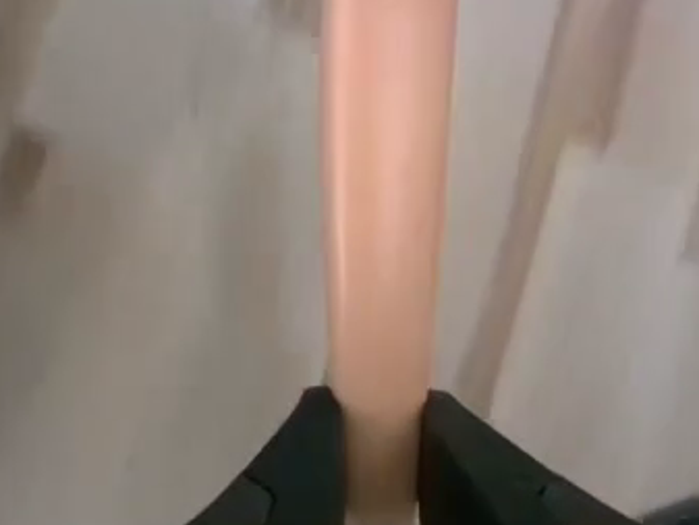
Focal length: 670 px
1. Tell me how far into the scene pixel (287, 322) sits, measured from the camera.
That's 6.3 in.
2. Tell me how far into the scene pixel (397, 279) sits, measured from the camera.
That's 3.6 in.
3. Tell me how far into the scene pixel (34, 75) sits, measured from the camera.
That's 5.8 in.
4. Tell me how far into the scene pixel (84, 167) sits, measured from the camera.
That's 5.9 in.
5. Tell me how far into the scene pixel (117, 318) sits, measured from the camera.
That's 5.9 in.
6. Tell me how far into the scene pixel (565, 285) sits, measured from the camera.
That's 7.1 in.
